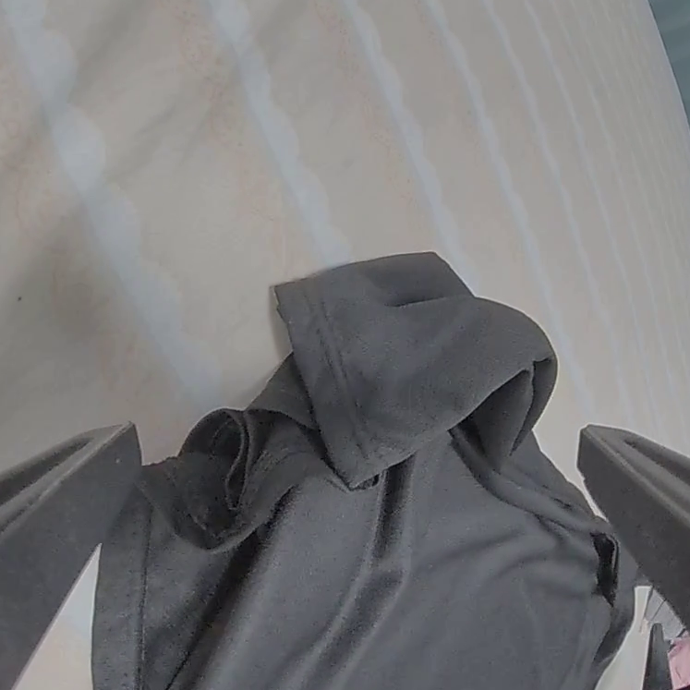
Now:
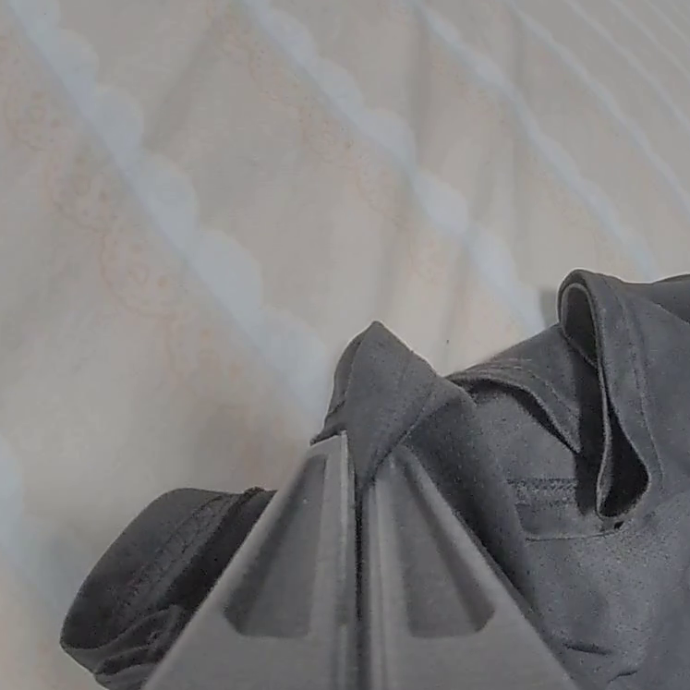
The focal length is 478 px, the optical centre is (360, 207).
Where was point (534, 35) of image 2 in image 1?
out of view
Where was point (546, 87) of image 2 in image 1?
[308, 51]
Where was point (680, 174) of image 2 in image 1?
[446, 186]
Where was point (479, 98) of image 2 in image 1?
[200, 44]
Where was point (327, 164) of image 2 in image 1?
out of view
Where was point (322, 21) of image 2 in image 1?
out of view
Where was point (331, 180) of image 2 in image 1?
out of view
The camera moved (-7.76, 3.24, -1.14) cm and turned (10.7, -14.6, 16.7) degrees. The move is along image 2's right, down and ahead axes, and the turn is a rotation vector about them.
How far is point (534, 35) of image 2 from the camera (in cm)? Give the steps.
Match in image 1: out of view, so can't triangulate
Depth: about 25.4 cm
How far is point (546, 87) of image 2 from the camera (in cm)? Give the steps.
Match in image 1: (308, 51)
Lens distortion: too large to triangulate
Depth: about 23.1 cm
